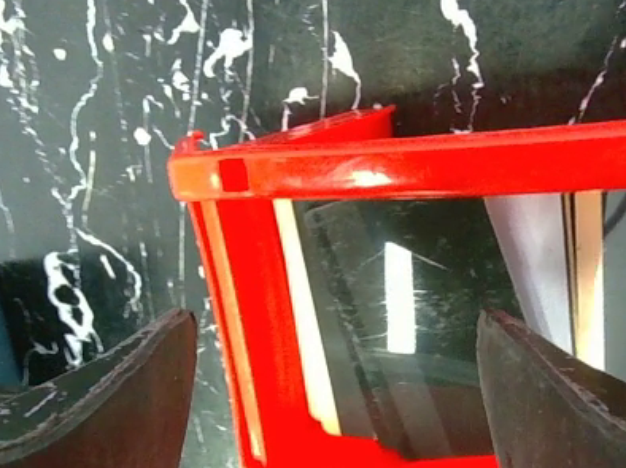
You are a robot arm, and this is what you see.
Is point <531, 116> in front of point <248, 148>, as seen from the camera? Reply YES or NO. NO
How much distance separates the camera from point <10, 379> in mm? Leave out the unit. 320
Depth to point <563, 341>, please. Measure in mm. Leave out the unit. 161
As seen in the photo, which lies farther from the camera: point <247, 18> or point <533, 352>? point <247, 18>
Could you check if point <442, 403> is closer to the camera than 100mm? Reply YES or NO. NO
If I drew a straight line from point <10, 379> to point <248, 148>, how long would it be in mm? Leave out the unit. 250
